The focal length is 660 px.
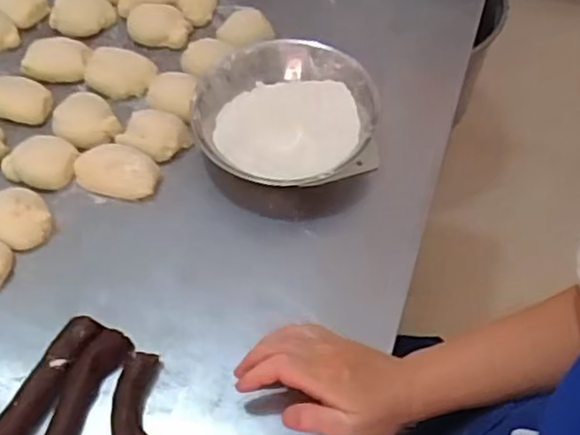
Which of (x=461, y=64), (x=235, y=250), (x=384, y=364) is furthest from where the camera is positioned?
(x=461, y=64)

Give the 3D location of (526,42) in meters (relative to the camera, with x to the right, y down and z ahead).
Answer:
(0.691, -0.506, 1.982)

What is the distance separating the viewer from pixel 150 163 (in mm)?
669

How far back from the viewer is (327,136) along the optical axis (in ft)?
2.279

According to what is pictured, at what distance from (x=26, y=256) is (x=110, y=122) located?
16.8 cm

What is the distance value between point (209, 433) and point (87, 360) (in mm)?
124

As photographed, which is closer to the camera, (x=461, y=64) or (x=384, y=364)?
(x=384, y=364)

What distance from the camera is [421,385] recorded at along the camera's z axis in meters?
0.509

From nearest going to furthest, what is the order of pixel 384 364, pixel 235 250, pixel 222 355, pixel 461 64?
pixel 384 364 → pixel 222 355 → pixel 235 250 → pixel 461 64

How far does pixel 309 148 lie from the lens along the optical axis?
0.683 meters

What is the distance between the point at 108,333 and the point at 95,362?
27 mm

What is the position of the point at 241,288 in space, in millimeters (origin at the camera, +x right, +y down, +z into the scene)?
(-47, 70, 632)

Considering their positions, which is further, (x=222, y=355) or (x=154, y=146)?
(x=154, y=146)

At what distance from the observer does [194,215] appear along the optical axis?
0.668m

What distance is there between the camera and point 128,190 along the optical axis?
66.9 cm

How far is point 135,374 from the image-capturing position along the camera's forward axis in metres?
0.544

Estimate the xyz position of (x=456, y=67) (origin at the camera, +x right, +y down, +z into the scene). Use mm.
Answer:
(216, -193, 879)

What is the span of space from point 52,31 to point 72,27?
23 mm

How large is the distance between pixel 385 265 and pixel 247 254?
13.8 cm

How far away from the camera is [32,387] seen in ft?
1.779

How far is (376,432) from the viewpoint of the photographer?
0.509 m

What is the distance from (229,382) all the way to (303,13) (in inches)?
19.21
